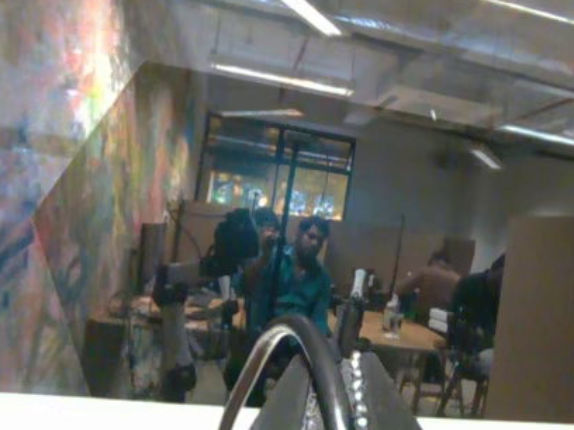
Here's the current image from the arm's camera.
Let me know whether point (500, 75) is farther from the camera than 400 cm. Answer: nope
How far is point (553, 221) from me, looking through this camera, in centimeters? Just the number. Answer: 79.4
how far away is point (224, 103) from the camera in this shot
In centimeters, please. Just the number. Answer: 75.1
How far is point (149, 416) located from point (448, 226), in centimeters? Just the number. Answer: 54.4
